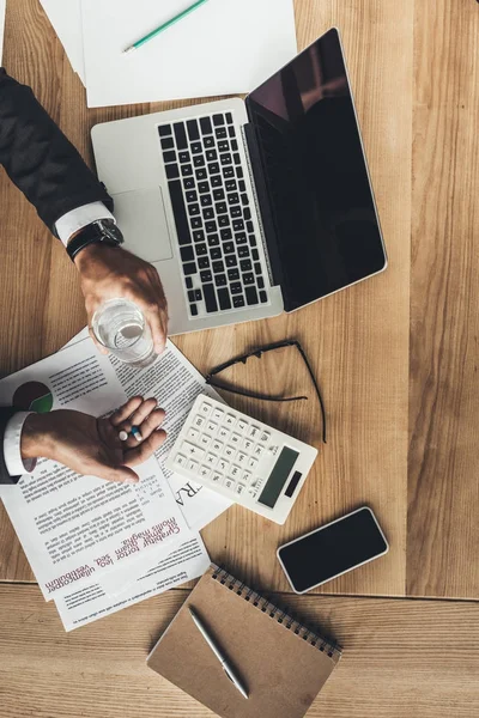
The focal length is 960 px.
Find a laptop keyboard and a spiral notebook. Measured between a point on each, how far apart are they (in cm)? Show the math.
Laptop keyboard: at (211, 215), depth ≈ 132.8 cm
Spiral notebook: at (248, 647), depth ≈ 130.1 cm
Gap across the image ≈ 59.3 cm
Depth gap = 132.8 − 130.1 = 2.7 cm
Distance = √(gap across the image² + depth gap²) = √(59.3² + 2.7²) = 59.4 cm
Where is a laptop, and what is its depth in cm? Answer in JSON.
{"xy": [248, 194], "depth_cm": 132.8}
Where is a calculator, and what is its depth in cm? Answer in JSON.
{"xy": [241, 458], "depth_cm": 131.1}
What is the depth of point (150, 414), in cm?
132.5
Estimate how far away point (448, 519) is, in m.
1.306
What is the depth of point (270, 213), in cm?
131.9
